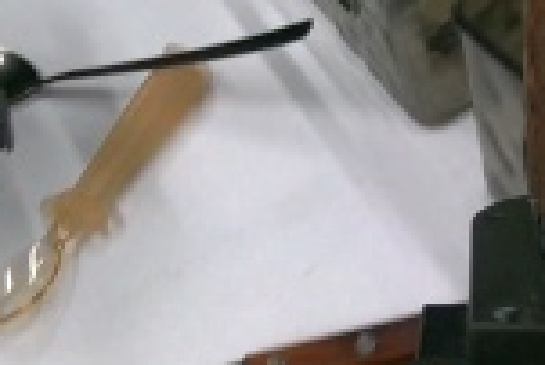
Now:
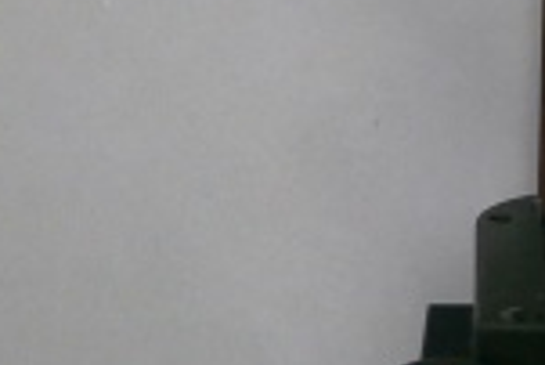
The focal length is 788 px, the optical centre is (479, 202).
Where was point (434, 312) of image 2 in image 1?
on the gripper
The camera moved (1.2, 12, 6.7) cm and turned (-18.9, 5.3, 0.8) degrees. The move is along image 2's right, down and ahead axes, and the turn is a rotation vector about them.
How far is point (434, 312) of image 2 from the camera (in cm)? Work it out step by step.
Same point in image 1: it moves with the camera, so can't triangulate
Depth: about 9.7 cm
